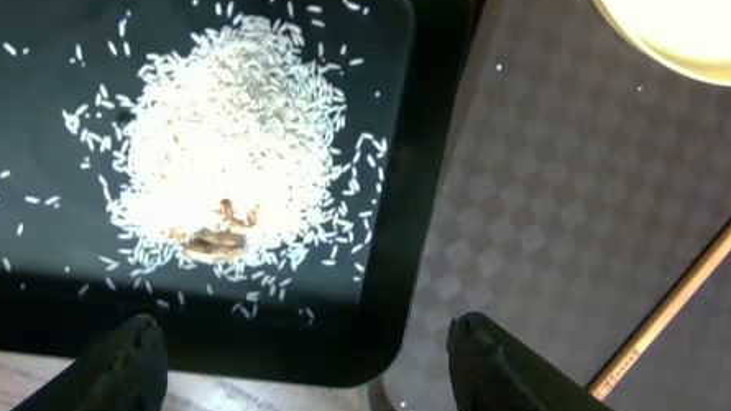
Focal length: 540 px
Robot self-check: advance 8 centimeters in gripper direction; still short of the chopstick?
yep

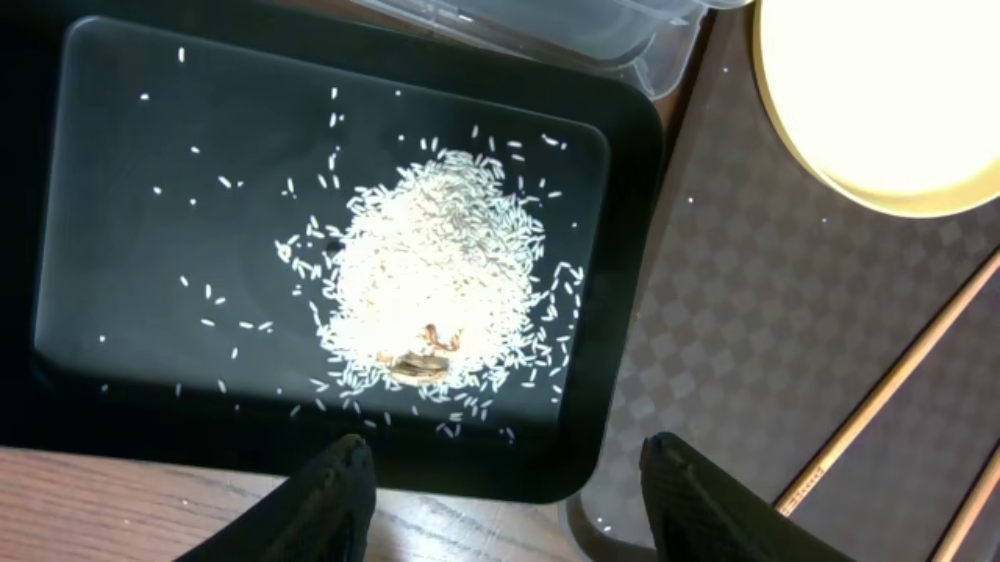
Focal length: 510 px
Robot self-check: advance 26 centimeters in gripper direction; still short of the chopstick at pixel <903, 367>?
nope

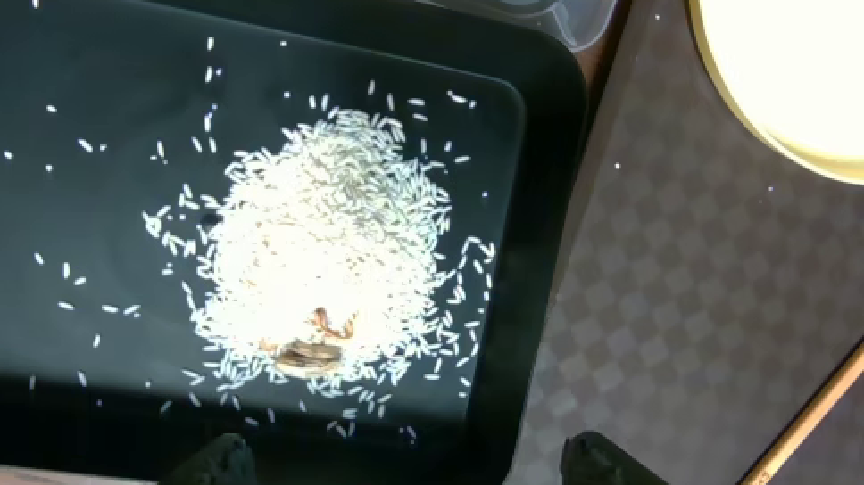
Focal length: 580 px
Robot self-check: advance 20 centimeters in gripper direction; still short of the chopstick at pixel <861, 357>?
nope

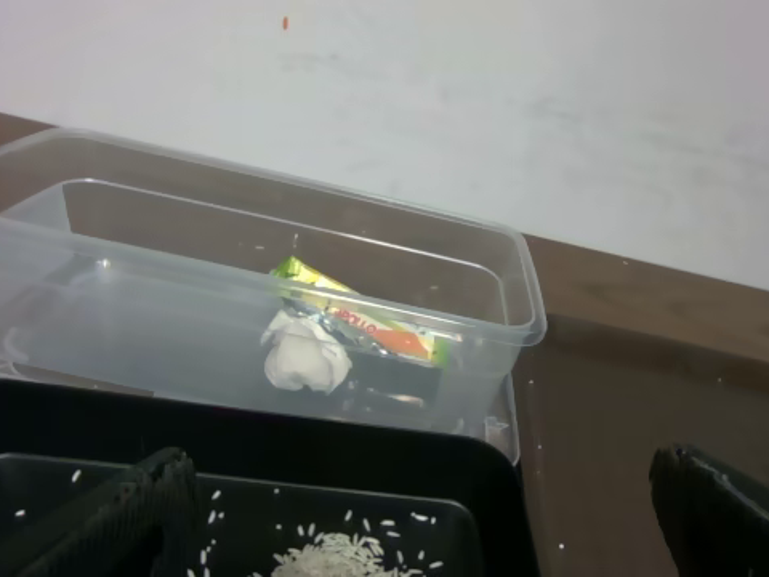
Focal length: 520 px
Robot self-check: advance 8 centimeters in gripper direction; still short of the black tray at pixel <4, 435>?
yep

